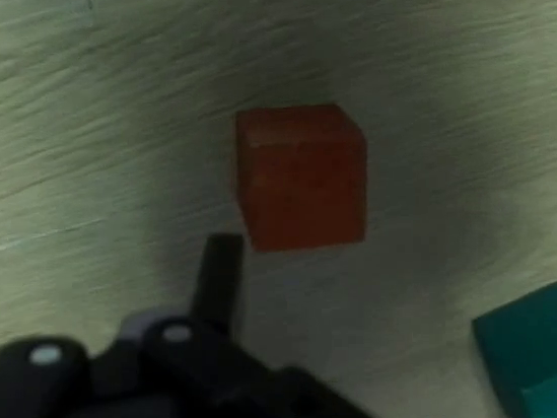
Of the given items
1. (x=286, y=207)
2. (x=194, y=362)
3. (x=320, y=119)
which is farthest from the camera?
(x=320, y=119)

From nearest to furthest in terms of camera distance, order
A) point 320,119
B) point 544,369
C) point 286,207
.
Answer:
point 286,207 < point 320,119 < point 544,369

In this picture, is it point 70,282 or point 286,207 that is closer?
point 286,207

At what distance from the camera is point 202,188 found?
0.276 metres

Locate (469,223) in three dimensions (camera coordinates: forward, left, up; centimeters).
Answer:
(30.5, -7.8, -0.6)

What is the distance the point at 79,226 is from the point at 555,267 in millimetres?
200

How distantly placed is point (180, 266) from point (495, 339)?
133 mm

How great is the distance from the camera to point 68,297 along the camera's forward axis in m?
0.283

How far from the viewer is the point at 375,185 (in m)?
0.289

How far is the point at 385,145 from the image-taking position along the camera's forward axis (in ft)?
0.929

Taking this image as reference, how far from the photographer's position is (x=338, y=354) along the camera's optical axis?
0.318m

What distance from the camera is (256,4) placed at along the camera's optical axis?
25.4 cm

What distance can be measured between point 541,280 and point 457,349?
47 millimetres

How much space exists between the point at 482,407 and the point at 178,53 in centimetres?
21.5

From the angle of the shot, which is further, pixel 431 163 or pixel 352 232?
pixel 431 163

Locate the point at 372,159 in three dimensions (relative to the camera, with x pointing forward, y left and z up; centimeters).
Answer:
(28.5, -3.6, 1.9)

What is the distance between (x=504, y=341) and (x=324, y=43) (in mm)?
141

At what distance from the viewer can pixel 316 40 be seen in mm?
262

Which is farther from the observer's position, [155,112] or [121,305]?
[121,305]

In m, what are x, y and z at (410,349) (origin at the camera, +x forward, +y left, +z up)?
(0.325, -0.058, -0.061)

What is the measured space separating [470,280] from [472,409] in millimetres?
70

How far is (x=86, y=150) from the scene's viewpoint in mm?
262

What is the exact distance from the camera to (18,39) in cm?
24.4
